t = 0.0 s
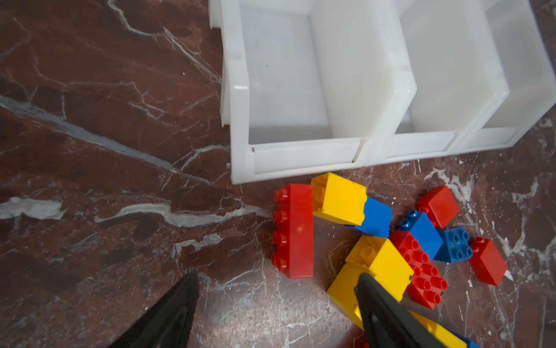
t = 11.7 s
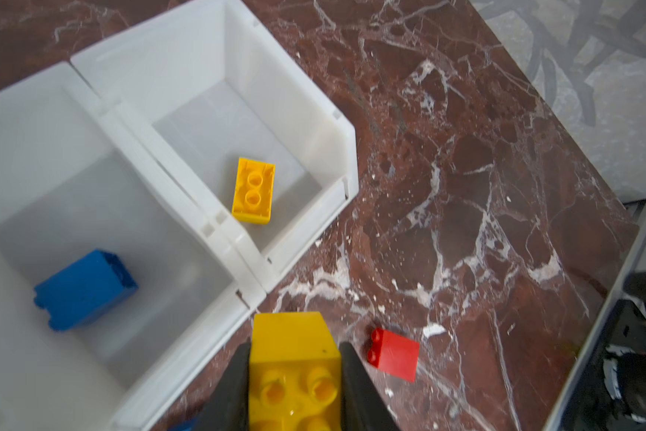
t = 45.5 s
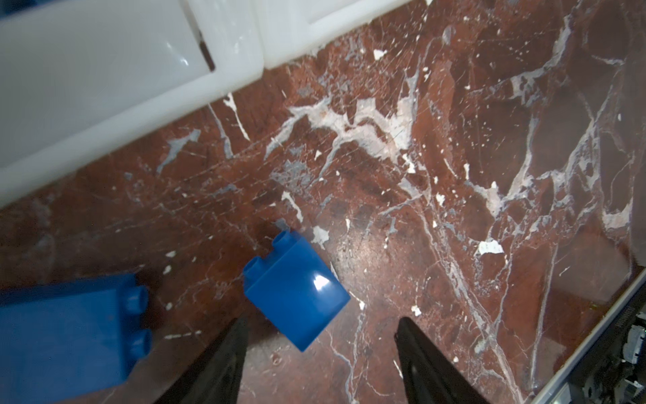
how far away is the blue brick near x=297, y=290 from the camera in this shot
around 9.8 cm
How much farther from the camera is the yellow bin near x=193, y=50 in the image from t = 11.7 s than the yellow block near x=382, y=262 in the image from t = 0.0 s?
3.4 cm
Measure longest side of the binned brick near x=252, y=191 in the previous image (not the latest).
around 5.1 cm
